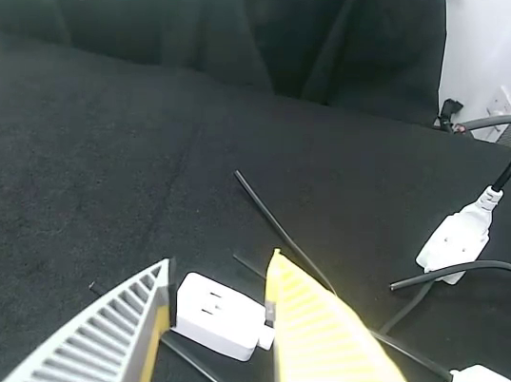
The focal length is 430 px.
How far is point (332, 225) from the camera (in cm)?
31.3
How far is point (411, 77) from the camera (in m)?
0.457
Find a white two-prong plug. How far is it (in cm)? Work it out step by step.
Position in the image: (217, 316)
Edge pixels: (210, 348), (236, 291)
Apparent size = √((236 - 210)² + (348 - 291)²) = 63 px
True size ≈ 3.2 cm
Depth = focal length · true size / apparent size = 430 · 3.2 / 63 = 21.8 cm
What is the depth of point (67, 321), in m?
0.235
